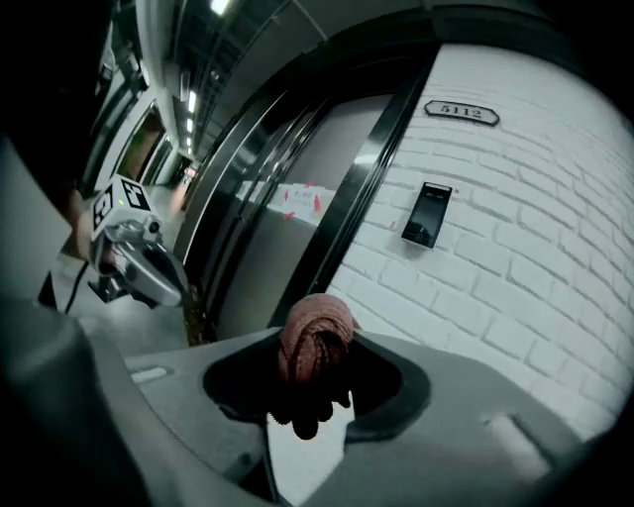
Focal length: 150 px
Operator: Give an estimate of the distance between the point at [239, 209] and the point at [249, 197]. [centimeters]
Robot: 13.4cm.
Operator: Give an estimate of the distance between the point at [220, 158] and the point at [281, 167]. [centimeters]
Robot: 137.8cm.
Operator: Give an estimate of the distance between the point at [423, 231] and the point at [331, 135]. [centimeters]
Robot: 104.0cm.
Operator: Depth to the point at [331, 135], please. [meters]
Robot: 0.920m.
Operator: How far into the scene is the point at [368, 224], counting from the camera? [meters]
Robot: 0.376m.
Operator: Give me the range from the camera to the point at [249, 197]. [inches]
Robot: 46.8in.
